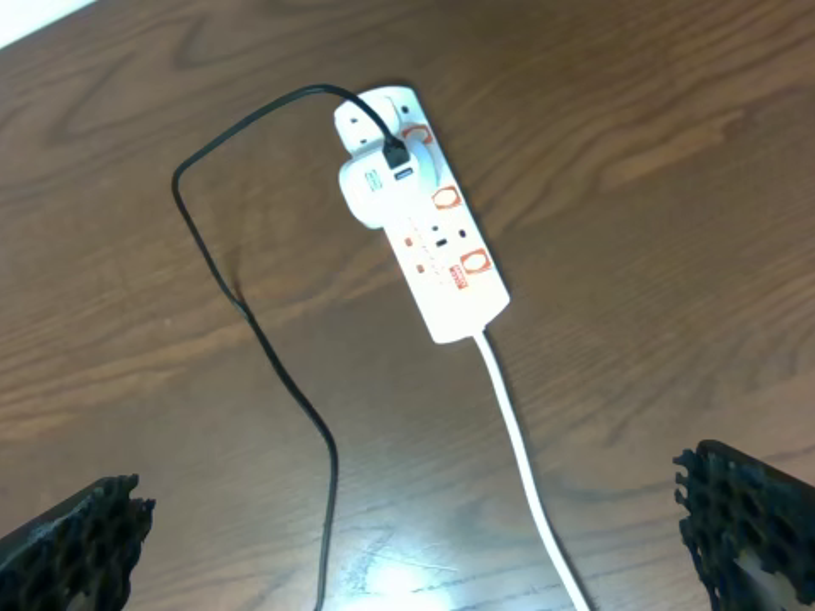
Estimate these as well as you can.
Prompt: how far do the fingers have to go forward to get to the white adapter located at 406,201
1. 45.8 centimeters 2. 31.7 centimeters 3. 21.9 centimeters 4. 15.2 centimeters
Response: 2

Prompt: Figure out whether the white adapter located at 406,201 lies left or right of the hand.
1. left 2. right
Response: 2

